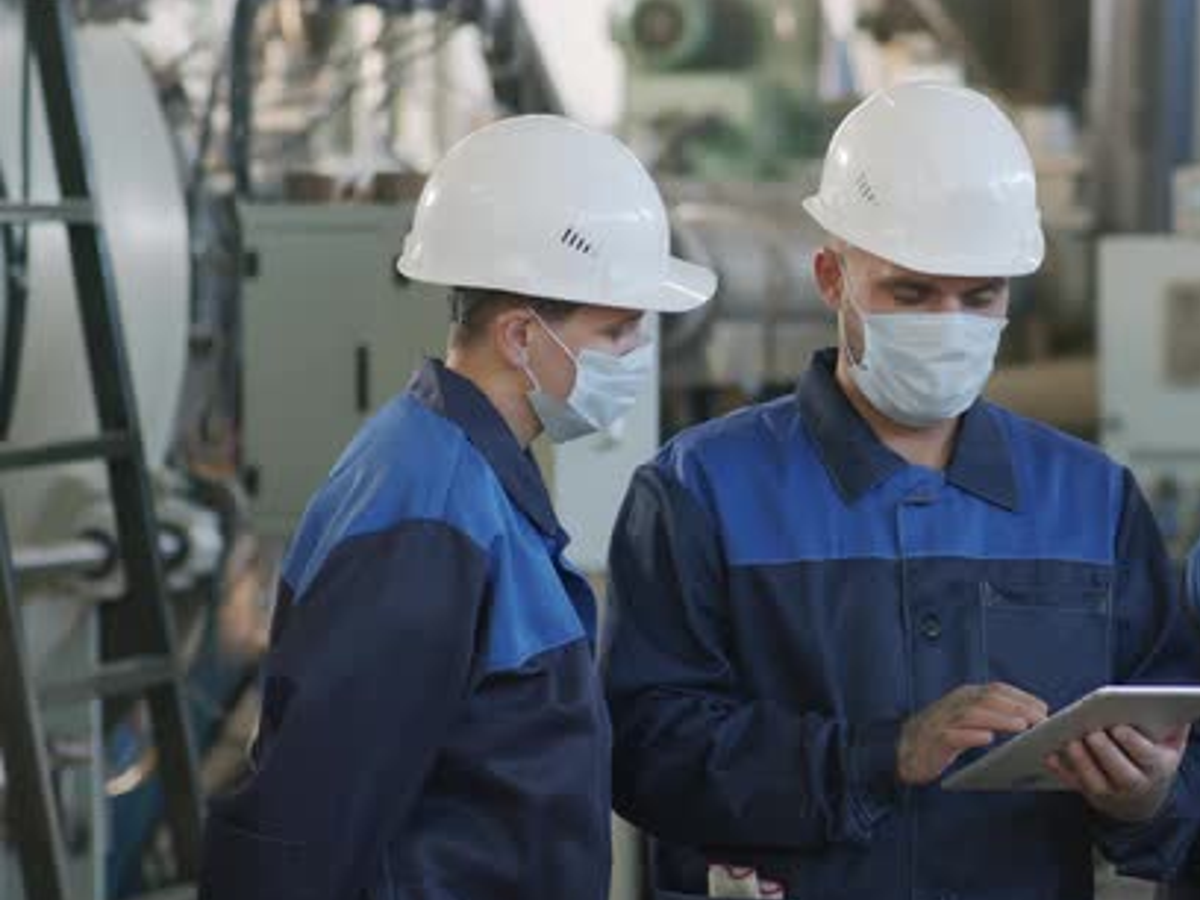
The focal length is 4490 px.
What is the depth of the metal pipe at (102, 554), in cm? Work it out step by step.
Endpoints: (14, 564), (191, 547)
Real span: about 24.9 cm
Apparent span = sqrt((191 - 14)^2 + (564 - 547)^2) = 178 px
Depth = focal length * real span / apparent span = 4490 * 24.9 / 178 = 628.1 cm
